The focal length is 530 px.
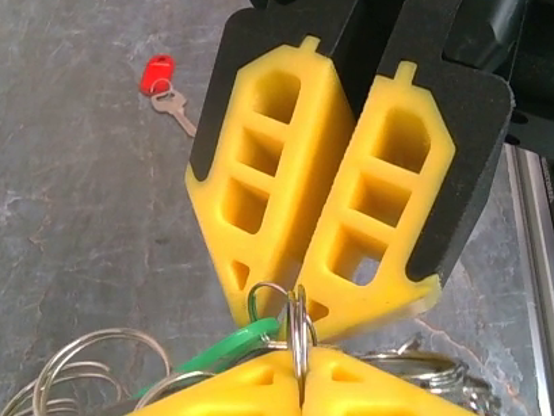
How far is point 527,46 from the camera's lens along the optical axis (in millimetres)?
114

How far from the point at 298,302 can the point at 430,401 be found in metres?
0.037

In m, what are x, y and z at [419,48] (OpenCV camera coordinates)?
(0.027, -0.030, 0.099)

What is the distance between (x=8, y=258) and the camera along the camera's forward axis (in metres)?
0.321

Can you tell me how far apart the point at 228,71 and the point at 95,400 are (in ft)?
0.722

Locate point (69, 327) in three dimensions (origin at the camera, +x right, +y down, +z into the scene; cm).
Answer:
(-11.3, 6.5, 29.8)

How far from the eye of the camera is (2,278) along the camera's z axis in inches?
12.30

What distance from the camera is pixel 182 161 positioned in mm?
376

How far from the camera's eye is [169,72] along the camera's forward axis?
43.1cm

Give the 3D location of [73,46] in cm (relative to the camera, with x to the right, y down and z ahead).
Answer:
(-17.0, -13.6, 44.5)

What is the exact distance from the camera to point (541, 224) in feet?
1.184

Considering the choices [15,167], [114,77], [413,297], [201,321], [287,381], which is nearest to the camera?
[287,381]

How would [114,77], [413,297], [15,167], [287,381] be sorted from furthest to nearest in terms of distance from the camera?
1. [114,77]
2. [15,167]
3. [413,297]
4. [287,381]

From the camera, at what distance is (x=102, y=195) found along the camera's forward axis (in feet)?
1.159

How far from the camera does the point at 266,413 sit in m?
0.072

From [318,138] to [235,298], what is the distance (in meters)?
0.039

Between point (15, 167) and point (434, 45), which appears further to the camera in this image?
point (15, 167)

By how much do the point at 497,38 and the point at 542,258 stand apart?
0.292m

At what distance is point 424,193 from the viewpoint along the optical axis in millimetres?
99

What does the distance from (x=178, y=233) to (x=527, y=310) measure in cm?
22.1

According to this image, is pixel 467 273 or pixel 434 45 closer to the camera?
pixel 434 45

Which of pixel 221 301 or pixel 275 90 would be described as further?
pixel 221 301

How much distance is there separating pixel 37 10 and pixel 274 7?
1.447 ft
